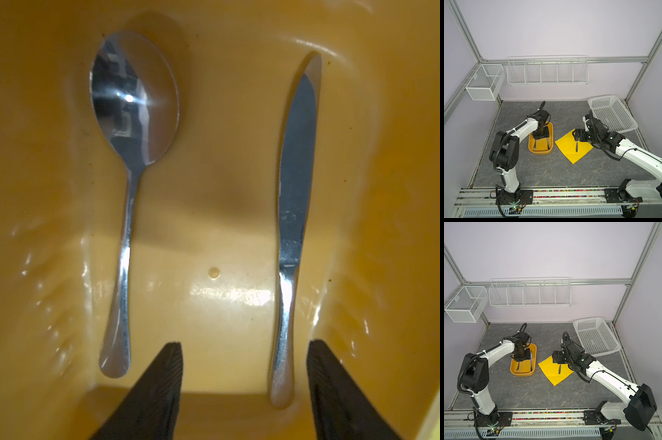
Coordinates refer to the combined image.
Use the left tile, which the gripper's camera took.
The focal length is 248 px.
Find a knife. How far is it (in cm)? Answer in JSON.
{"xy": [292, 213], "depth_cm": 12.8}
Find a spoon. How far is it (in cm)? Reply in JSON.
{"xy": [131, 152], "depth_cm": 10.9}
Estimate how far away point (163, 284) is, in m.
0.135
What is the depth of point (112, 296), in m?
0.134
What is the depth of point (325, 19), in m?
0.103
